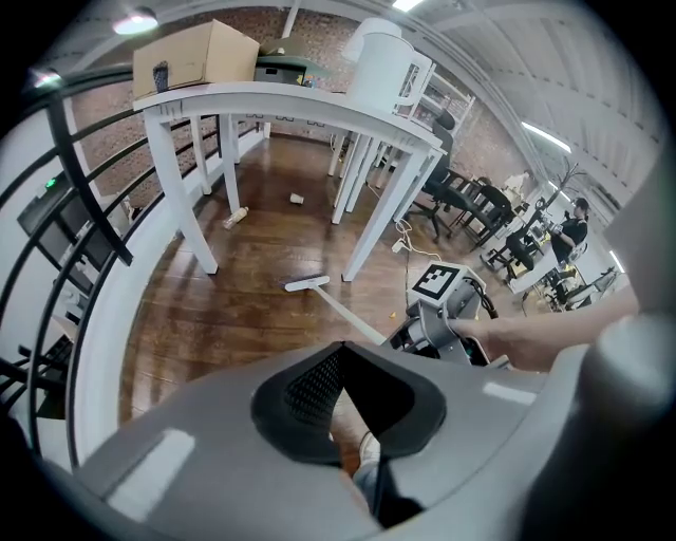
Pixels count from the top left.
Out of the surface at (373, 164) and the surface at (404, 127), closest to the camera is the surface at (404, 127).
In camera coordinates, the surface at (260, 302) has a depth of 0.69 metres.
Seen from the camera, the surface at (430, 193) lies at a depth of 1.42 metres.
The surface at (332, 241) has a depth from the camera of 1.07 metres.
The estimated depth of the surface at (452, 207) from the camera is 2.41 metres.
